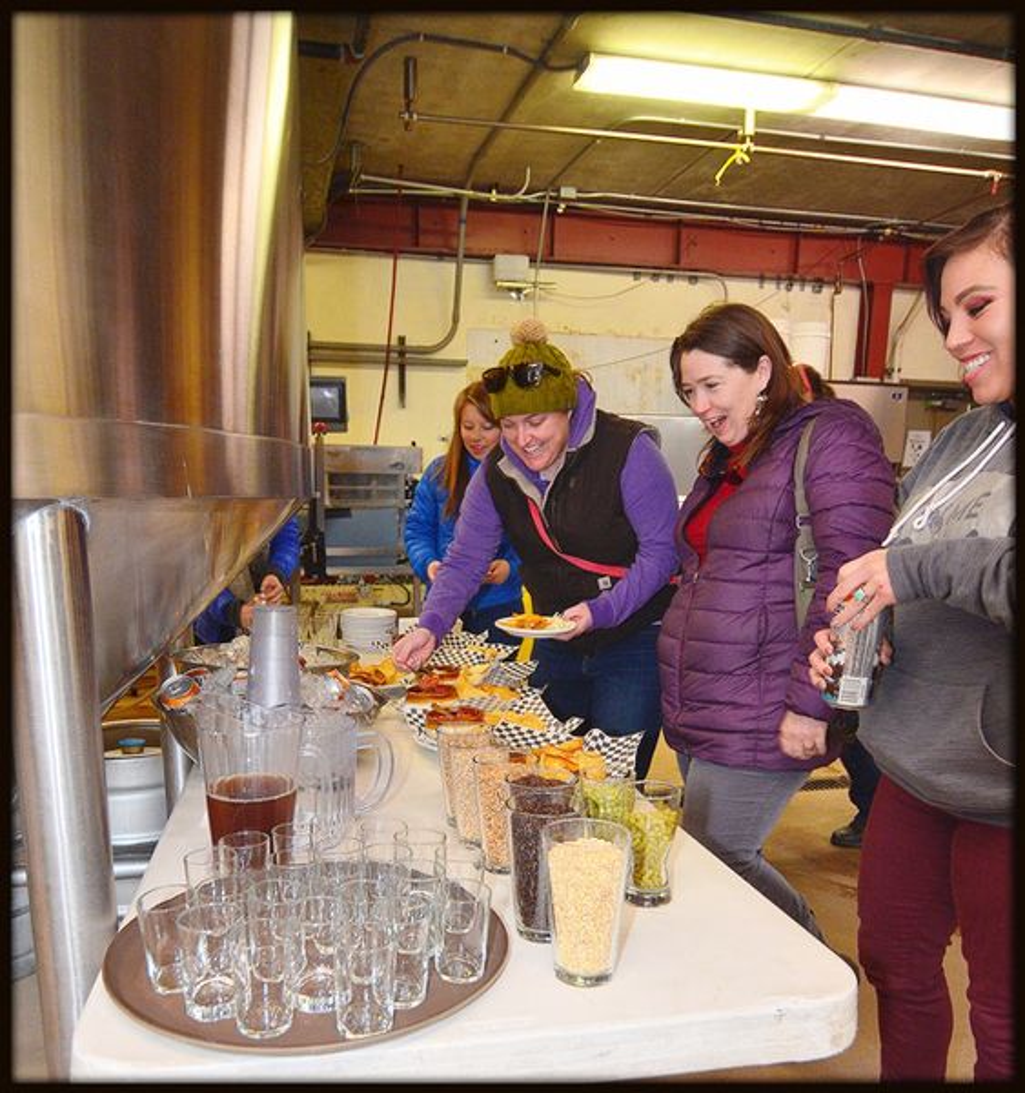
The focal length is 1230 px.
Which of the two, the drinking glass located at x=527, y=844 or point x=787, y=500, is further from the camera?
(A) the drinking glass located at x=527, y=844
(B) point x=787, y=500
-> (B) point x=787, y=500
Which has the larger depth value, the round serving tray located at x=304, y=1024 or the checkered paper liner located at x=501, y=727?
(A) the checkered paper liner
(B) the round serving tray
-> (A) the checkered paper liner
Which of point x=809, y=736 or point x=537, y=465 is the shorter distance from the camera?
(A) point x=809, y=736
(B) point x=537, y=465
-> (A) point x=809, y=736
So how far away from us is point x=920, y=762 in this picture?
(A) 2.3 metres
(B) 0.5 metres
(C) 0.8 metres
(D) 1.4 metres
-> (D) 1.4 metres
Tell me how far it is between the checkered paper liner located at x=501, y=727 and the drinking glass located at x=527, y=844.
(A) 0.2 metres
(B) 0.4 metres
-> (B) 0.4 metres
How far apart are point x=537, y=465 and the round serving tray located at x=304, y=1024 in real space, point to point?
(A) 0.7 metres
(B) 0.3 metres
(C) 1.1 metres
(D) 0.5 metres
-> (C) 1.1 metres
